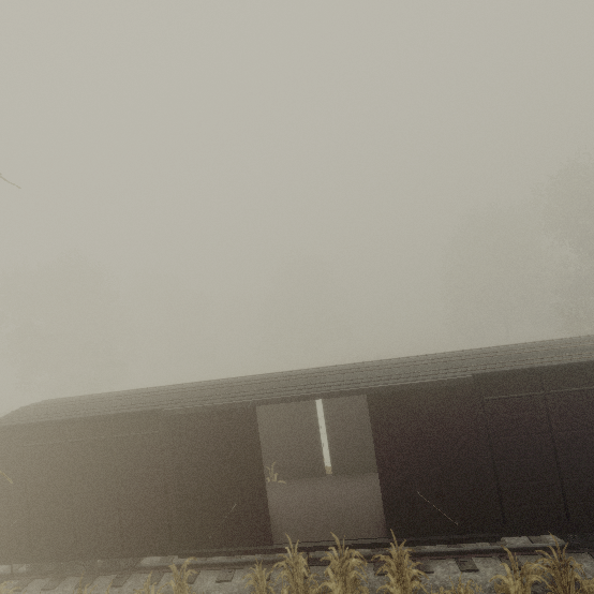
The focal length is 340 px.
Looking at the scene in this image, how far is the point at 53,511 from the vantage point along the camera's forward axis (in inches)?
356

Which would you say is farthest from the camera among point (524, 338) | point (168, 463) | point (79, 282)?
point (524, 338)

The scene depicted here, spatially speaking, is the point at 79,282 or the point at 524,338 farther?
the point at 524,338

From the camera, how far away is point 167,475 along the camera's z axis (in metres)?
8.77

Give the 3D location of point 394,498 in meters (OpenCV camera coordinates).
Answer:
(2.26, 4.73, 8.19)

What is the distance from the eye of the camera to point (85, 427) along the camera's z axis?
9.06m

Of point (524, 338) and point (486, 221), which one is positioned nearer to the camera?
point (486, 221)

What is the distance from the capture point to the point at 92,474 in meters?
8.98

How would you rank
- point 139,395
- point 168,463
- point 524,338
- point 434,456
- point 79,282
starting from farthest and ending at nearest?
1. point 524,338
2. point 79,282
3. point 139,395
4. point 168,463
5. point 434,456

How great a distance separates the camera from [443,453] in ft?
26.7

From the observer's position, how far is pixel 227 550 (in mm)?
8406

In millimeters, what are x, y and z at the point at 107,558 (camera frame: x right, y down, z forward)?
(-4930, 6792, 8821)

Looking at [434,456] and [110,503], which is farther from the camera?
[110,503]

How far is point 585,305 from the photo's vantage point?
30.2 metres

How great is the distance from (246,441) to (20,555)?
702cm
